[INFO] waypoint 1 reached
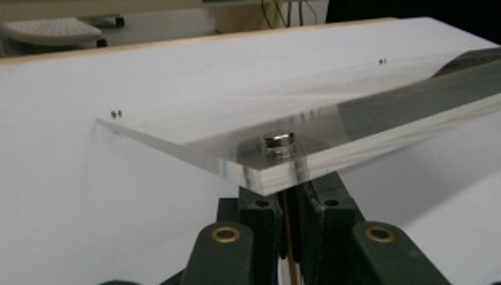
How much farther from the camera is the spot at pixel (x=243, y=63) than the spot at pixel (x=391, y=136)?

11.7 inches

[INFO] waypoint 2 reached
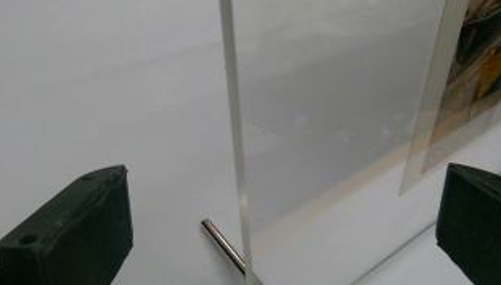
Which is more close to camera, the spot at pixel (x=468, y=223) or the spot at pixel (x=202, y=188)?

the spot at pixel (x=468, y=223)

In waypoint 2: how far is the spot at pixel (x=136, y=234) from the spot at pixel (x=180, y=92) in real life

4.9 inches

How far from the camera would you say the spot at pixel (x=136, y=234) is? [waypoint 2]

7.1 inches

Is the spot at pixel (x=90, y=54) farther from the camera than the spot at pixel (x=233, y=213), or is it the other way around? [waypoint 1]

the spot at pixel (x=90, y=54)

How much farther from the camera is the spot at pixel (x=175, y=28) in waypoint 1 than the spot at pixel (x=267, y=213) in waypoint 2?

74.2 inches

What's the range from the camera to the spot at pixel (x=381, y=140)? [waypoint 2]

4.9 inches

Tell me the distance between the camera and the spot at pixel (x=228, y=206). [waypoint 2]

7.8 inches

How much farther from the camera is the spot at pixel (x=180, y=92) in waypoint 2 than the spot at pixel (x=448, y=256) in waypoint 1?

2.5 inches

